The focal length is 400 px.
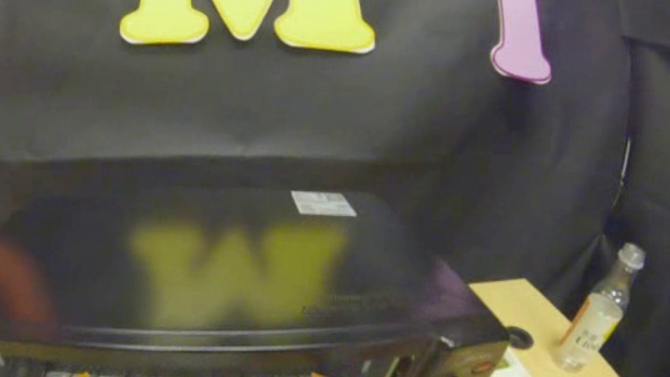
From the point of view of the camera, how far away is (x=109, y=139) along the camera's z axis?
0.439 meters

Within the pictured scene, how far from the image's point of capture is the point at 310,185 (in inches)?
21.92

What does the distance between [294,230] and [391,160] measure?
0.349 metres

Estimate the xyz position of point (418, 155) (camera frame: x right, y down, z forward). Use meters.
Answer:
(0.130, -0.059, 0.608)

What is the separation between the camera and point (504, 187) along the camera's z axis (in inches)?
27.36

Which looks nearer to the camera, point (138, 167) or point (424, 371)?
point (424, 371)

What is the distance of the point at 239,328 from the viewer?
16.2 centimetres

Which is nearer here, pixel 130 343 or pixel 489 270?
pixel 130 343

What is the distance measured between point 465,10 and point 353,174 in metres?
0.370

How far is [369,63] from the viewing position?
1.781ft

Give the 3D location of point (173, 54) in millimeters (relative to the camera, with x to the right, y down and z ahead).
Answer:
(-185, -197, 445)

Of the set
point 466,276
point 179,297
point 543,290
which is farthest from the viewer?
point 543,290

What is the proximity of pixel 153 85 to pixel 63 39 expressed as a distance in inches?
5.46

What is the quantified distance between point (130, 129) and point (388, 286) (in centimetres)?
39.0

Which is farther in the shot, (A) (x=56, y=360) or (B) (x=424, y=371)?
(B) (x=424, y=371)

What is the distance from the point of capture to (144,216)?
260 mm

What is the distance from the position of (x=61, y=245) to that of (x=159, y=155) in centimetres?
28.8

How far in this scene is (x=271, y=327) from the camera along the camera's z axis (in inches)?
6.55

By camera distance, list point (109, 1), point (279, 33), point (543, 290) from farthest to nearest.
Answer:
point (543, 290)
point (279, 33)
point (109, 1)

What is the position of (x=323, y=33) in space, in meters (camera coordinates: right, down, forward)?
(-0.001, -0.240, 0.510)

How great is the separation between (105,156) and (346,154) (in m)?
0.323

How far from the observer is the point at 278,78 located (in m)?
0.504

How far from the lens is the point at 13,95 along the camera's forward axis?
0.370 meters
